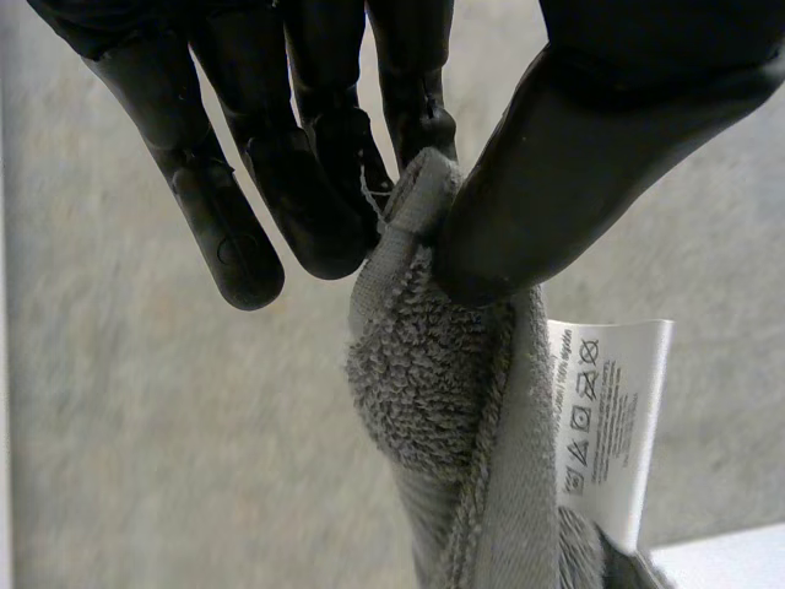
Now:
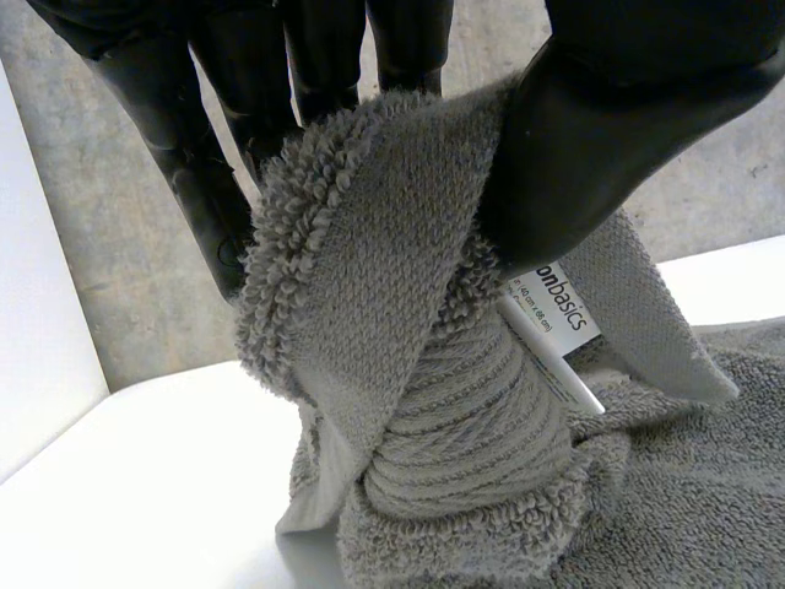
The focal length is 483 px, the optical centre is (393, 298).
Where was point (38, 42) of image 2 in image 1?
[48, 302]
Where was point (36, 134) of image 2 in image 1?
[18, 387]
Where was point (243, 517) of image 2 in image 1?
out of view
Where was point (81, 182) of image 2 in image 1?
[52, 437]
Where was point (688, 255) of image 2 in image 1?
[659, 546]
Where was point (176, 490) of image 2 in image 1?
out of view
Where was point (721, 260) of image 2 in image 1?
[694, 570]
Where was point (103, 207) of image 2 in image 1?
[68, 466]
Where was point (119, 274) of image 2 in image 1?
[67, 539]
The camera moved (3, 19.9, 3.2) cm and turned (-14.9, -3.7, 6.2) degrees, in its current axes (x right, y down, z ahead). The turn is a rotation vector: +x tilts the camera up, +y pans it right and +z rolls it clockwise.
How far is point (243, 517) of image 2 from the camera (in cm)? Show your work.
In image 1: out of view, so can't triangulate
Depth ≈ 28.3 cm
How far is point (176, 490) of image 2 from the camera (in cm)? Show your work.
In image 1: out of view, so can't triangulate
Depth ≈ 33.3 cm
